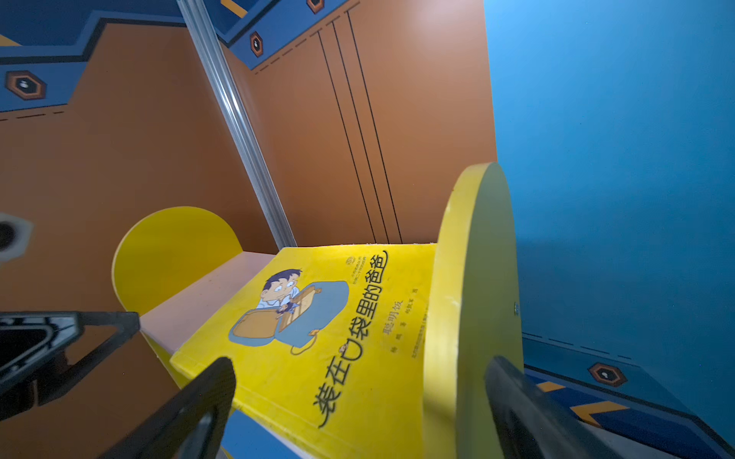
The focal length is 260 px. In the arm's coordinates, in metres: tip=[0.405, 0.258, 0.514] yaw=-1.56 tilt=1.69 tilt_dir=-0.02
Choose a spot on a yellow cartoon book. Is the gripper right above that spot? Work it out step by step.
Yellow cartoon book: pixel (320, 330)
Where the gripper would land: (383, 447)
Offset right in the image ≈ -0.035 m
Offset up in the image ≈ 0.070 m
Image right, in the arm's axes = (cos(yaw), sin(yaw)) = (cos(-1.56), sin(-1.56)) = (0.011, -1.000)
Image up, in the arm's axes = (-sin(yaw), cos(yaw)) = (1.000, 0.011)
Move = offset right × image right + offset up × image up = -0.035 × (0.011, -1.000) + 0.070 × (1.000, 0.011) = (0.070, 0.036) m
Goal = tip + move = (0.405, 0.258) + (0.070, 0.036) = (0.475, 0.294) m
Distance to move = √(0.070² + 0.036²) = 0.079 m
Lined up (within 0.02 m)? 0.079 ≥ 0.02, so no
